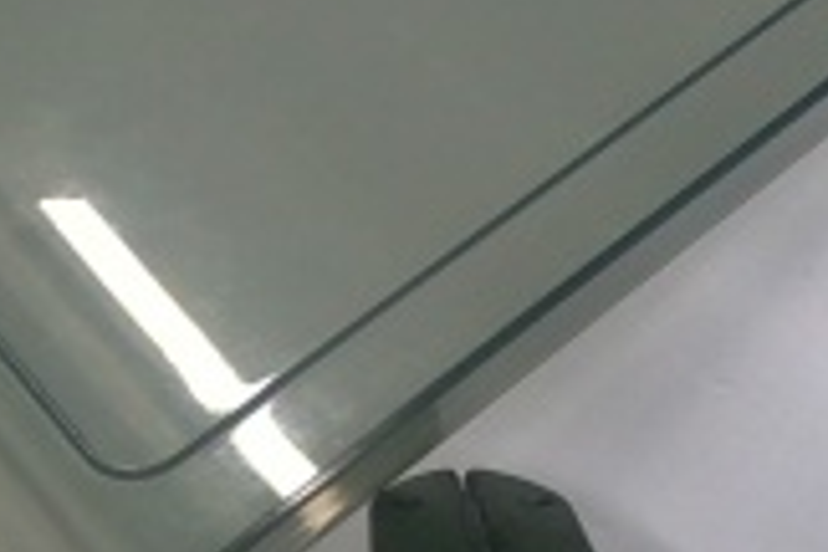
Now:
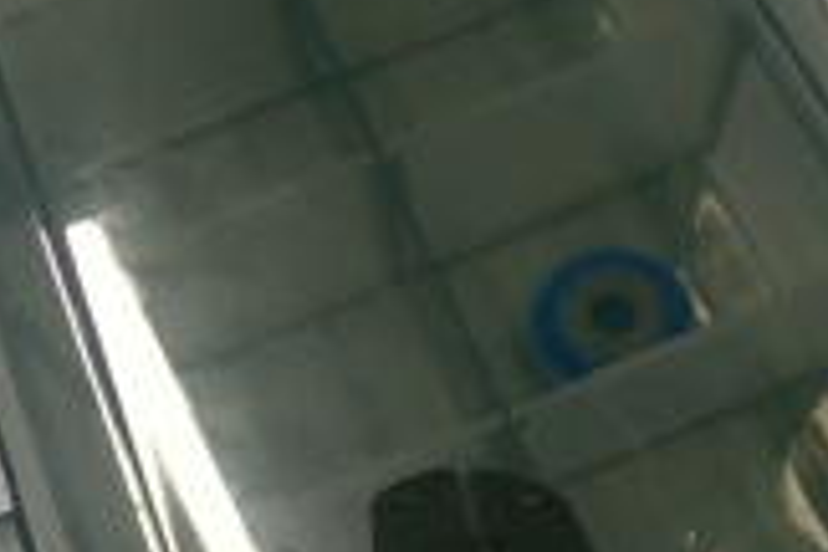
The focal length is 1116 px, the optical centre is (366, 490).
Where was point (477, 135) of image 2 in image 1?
out of view
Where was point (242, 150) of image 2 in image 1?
out of view
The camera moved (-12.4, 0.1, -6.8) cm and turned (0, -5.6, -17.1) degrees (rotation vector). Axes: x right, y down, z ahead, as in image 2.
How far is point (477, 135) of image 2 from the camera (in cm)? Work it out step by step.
Same point in image 1: out of view, so can't triangulate
Depth ≈ 17.8 cm
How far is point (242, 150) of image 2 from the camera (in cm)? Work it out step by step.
Same point in image 1: out of view, so can't triangulate
Depth ≈ 22.4 cm
